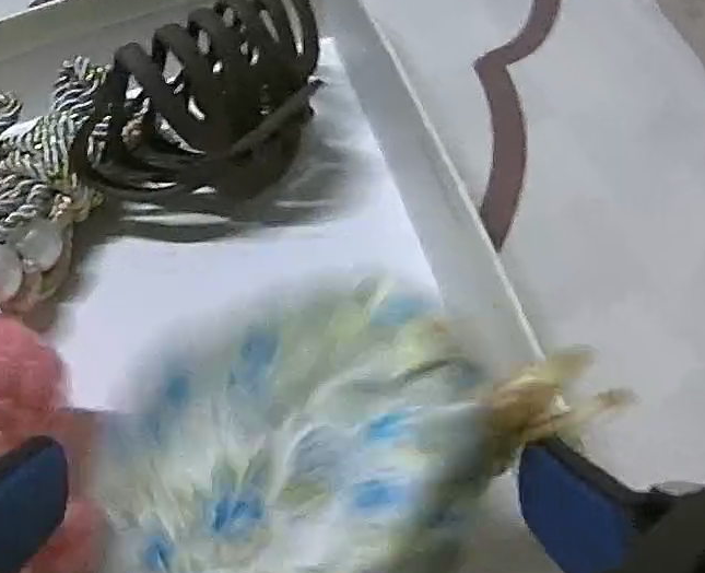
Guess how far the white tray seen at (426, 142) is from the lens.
231mm
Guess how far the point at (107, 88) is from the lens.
241mm
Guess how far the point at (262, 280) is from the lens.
261mm
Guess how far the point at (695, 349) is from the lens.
217mm
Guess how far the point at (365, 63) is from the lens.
275mm
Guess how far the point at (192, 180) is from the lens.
258mm
